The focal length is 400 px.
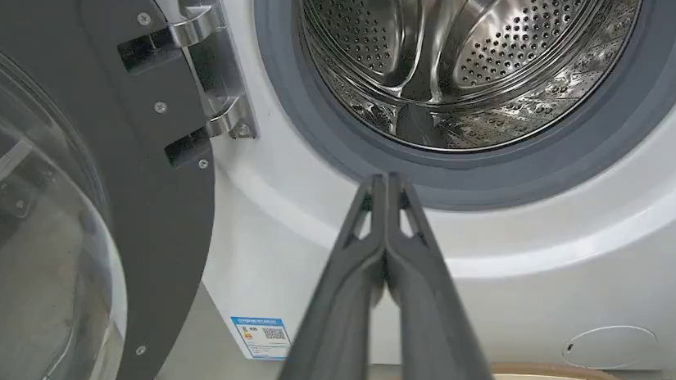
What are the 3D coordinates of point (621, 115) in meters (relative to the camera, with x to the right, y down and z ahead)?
(0.242, -0.063, 0.309)

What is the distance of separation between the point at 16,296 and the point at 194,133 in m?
0.15

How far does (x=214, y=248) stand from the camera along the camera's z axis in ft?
1.52

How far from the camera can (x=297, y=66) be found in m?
0.33

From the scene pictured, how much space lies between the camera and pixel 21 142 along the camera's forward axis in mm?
238

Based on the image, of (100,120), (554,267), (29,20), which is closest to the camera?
(29,20)

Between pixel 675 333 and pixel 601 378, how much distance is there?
14.1 cm

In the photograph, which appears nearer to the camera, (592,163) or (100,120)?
(100,120)

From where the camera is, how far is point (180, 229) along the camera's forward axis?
332 mm

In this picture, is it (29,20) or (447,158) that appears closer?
(29,20)

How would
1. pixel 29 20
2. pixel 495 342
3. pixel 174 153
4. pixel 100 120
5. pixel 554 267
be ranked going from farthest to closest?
pixel 495 342, pixel 554 267, pixel 174 153, pixel 100 120, pixel 29 20

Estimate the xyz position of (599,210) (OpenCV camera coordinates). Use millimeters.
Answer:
(254, 22, 362)

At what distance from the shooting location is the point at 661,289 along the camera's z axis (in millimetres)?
390

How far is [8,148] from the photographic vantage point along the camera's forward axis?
0.24 meters

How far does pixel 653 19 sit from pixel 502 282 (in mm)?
287

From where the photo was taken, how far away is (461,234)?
1.356 ft

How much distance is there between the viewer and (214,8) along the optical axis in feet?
0.99

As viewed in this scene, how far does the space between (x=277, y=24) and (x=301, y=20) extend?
26 millimetres

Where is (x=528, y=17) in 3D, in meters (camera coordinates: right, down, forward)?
(0.267, -0.245, 0.522)

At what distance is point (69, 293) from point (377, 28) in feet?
1.50

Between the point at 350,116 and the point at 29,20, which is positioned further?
the point at 350,116

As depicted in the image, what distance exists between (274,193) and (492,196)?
0.22 m

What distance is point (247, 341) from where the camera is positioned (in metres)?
0.59
